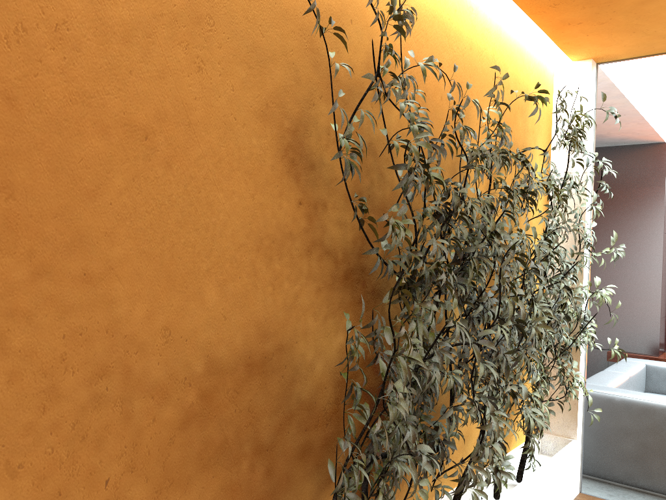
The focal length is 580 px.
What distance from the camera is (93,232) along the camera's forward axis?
1.39 meters

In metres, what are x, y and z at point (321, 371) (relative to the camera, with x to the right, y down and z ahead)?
(-0.04, 0.44, 2.10)

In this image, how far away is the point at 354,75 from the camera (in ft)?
7.24

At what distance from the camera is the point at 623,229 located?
6.69 meters

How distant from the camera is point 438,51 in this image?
273 cm

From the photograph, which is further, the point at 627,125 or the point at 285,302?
the point at 627,125

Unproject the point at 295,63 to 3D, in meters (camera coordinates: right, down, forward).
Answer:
(-0.13, -0.63, 1.94)

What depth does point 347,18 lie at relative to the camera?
2.16m

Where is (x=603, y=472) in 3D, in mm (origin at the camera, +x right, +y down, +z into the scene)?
(1982, 1634, 4230)

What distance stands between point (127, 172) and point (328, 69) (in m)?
0.92

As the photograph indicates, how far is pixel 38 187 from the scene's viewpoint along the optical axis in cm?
129

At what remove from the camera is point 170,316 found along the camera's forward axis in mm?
1574

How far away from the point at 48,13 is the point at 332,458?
1701mm

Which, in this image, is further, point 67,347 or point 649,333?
point 649,333

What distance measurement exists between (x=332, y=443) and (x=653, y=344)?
5.61 meters

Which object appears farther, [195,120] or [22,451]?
[195,120]

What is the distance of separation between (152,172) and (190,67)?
325 mm

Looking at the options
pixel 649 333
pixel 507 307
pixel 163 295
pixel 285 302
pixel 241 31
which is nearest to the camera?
pixel 163 295

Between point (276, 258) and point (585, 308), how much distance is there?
2.86 m

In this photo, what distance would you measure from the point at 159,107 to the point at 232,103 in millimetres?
264

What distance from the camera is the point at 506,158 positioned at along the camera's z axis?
261cm

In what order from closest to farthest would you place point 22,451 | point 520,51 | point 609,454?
point 22,451 < point 520,51 < point 609,454

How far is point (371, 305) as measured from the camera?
235 cm
